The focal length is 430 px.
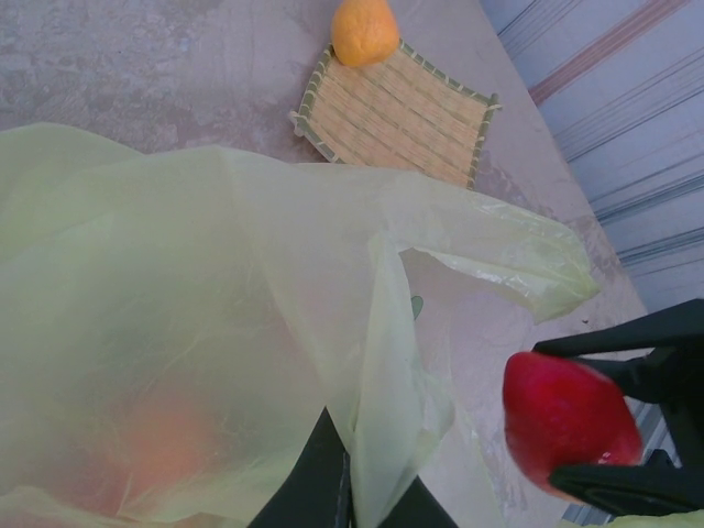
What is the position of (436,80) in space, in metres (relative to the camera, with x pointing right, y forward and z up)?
(0.105, 0.507, 0.214)

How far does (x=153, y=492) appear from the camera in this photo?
0.252 metres

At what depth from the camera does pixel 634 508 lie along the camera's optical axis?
0.163m

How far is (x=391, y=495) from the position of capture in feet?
0.209

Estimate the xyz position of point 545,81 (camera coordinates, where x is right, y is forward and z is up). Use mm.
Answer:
(309, 666, 281)

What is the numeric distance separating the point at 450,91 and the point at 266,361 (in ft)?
1.286

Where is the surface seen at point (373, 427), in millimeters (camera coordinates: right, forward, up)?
(5, 75, -29)

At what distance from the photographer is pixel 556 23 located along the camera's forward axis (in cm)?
62.5

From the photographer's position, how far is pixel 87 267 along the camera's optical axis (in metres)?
0.271

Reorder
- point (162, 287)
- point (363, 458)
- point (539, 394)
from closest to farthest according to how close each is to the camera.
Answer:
point (363, 458) < point (539, 394) < point (162, 287)

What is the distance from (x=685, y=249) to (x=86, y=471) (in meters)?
0.748

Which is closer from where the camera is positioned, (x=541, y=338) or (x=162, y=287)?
(x=162, y=287)

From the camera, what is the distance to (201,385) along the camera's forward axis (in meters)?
0.280

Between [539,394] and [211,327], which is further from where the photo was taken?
[211,327]

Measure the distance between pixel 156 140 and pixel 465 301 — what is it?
31.7 cm

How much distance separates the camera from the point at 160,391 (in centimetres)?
27.1

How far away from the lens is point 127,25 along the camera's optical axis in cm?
33.9

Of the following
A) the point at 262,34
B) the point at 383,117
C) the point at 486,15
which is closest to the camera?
the point at 262,34

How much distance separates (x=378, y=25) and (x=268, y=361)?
31.4 centimetres

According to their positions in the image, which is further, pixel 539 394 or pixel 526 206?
pixel 526 206

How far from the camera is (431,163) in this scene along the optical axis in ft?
1.521

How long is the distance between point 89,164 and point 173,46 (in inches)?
5.28

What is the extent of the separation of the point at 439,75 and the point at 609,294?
372 mm
